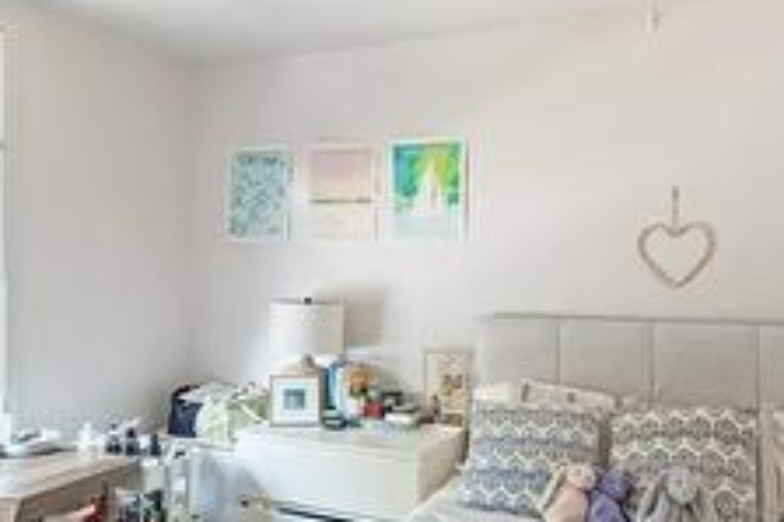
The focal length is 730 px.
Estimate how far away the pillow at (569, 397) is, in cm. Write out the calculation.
Edges: (520, 389), (617, 405)
Actual span ≈ 37.4 cm
Span in the image = √((617 - 520)² + (405 - 389)²) = 98 px
Depth = focal length · actual span / span in the image = 730 · 37.4 / 98 = 278.6 cm
